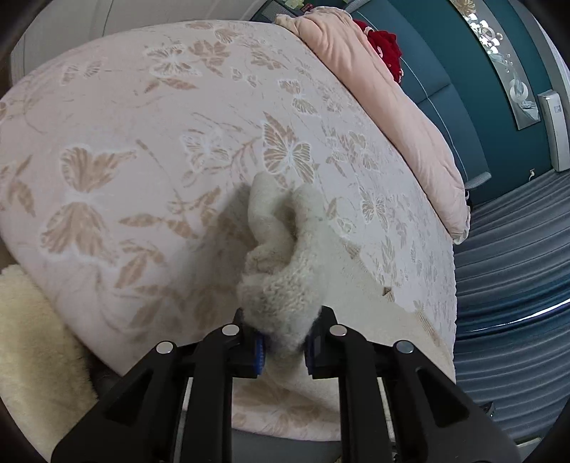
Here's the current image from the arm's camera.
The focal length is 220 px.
> Can you measure the point at (464, 300) to the point at (123, 231) in cm? Answer in a sentence.
I'd say 211.4 cm.
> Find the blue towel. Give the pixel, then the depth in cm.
This photo doesn't show any blue towel.
> Give the depth of the point at (138, 341) relative to the camera. In cm, please. Tell me briefly.
Approximately 14.5 cm.
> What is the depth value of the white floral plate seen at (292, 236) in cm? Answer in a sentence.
I'd need a view that shows the white floral plate, and this one doesn't.
> Point to the bed.
(149, 117)
